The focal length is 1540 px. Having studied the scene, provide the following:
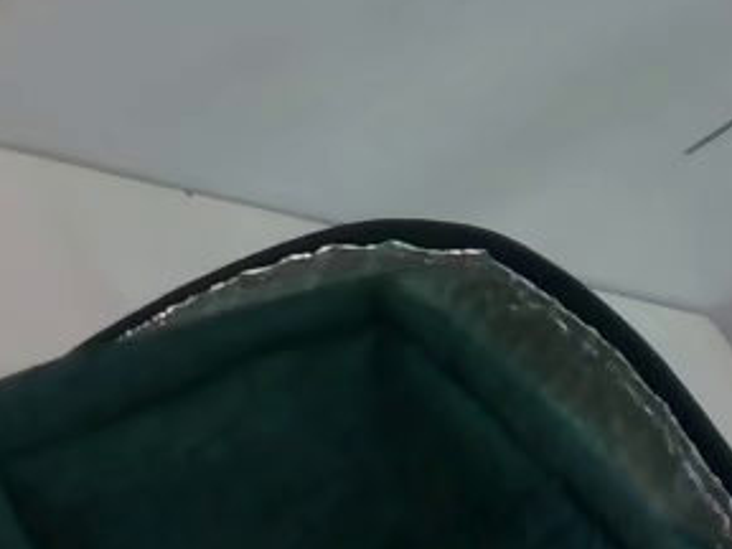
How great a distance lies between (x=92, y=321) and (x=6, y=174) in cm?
5.3

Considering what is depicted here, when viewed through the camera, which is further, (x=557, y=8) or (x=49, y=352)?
(x=557, y=8)

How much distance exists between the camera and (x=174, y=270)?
52.2cm

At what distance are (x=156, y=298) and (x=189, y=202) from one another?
0.06 metres

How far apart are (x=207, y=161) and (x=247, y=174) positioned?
0.02 meters

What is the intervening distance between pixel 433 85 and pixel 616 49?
0.08m

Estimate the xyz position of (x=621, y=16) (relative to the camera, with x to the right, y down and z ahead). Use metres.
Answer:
(0.092, -0.093, 0.552)

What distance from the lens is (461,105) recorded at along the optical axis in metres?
0.57

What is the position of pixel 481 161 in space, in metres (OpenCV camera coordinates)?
(0.046, -0.045, 0.619)

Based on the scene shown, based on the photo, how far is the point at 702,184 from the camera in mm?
735

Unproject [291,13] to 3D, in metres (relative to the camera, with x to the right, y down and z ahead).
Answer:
(-0.023, -0.081, 0.475)

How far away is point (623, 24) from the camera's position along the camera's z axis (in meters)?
0.56

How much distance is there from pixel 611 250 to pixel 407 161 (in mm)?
208

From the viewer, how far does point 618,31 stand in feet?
1.85

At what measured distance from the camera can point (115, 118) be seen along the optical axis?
49.1cm

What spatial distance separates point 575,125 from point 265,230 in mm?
137

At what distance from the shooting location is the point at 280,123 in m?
0.53

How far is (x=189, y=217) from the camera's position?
0.55 m

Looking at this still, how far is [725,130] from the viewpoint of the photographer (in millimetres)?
686
